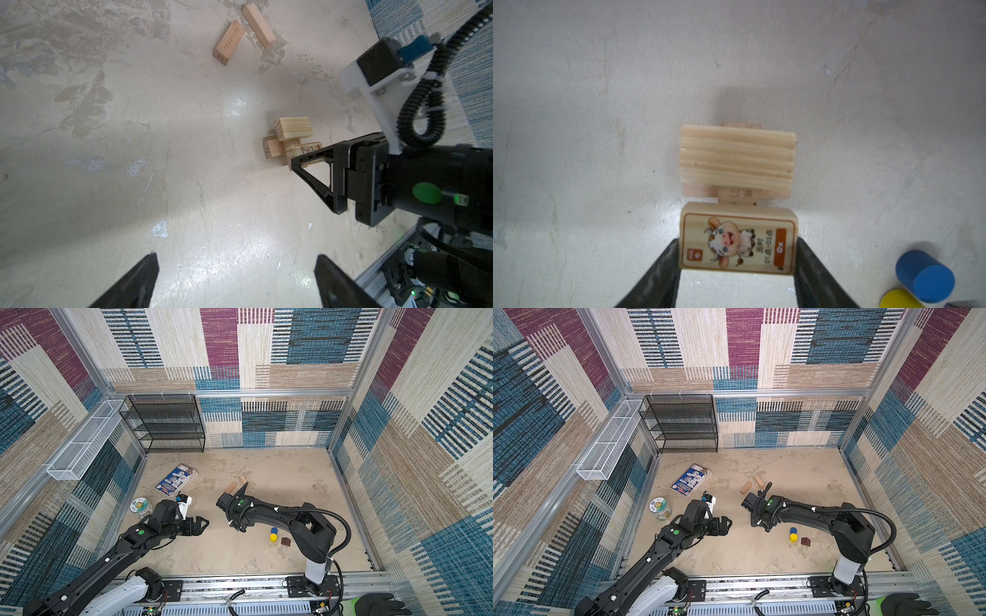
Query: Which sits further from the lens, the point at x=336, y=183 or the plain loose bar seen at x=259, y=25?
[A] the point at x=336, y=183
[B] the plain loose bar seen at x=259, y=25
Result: B
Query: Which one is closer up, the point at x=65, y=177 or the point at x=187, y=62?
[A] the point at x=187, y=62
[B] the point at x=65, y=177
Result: B
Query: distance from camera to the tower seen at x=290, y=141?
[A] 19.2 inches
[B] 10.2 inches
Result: B
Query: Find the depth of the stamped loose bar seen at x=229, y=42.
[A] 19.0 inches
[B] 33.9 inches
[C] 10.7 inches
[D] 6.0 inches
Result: C
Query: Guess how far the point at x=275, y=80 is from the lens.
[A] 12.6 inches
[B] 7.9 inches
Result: A
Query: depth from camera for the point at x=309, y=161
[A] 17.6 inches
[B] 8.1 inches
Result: B
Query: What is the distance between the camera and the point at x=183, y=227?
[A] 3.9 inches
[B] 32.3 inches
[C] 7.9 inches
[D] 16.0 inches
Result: C
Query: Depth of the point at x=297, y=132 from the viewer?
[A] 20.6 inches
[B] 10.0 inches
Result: B
